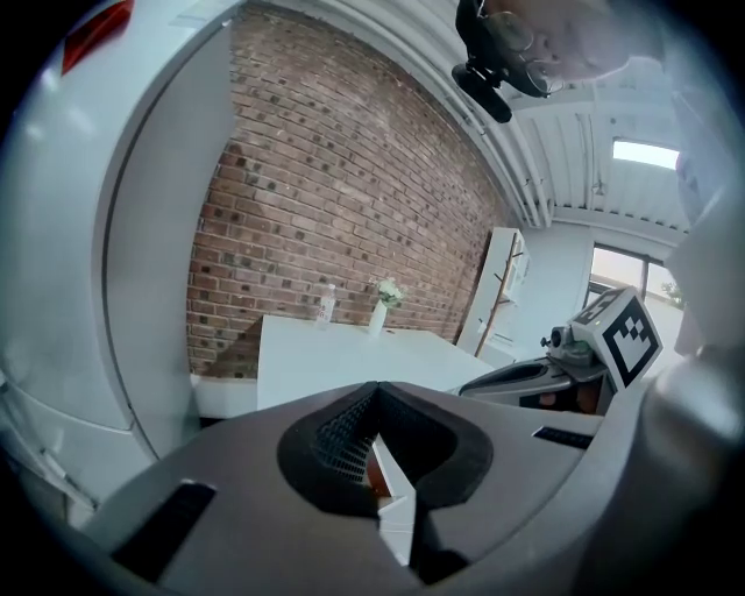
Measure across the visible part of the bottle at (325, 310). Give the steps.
Real span ≈ 20.5 cm
Edges: (321, 327), (332, 284)
Span in the image = √((332 - 321)² + (327 - 284)²) = 44 px
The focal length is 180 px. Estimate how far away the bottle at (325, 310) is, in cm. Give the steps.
Depth = focal length × real span / span in the image = 180 × 20.5 / 44 = 83.9 cm
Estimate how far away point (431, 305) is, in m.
1.396
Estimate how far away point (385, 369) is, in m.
0.645
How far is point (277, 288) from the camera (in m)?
0.750
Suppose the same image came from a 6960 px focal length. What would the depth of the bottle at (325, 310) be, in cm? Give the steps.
Depth = focal length × real span / span in the image = 6960 × 20.5 / 44 = 3242.7 cm
